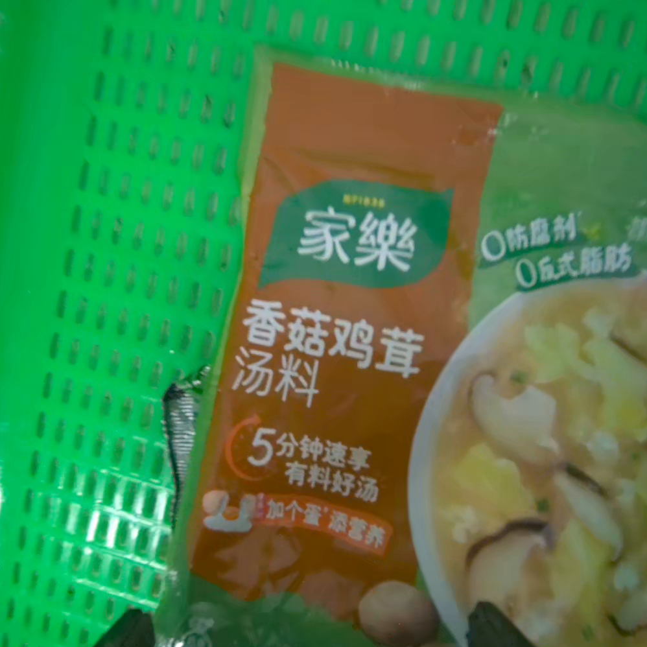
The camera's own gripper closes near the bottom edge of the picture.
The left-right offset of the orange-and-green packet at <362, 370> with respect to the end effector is 14 mm to the right.
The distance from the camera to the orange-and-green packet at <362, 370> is 109 mm.
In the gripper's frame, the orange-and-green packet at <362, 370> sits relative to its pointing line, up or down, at 41 mm up.
